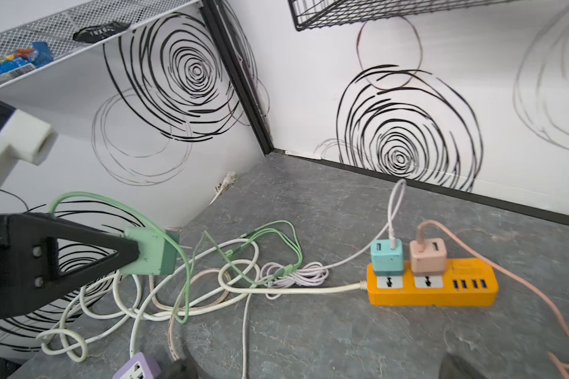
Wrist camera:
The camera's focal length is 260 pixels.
**What direction should the gripper shift laterally to get closer to the teal box located at column 386, row 258?**
Right.

**Would the orange power strip need to be nudged right or left to be horizontally centred in the image?**
Left.

**Picture the gripper moving 380 mm forward the way it points: would its fingertips end up short of the orange power strip? True or false?**
False.

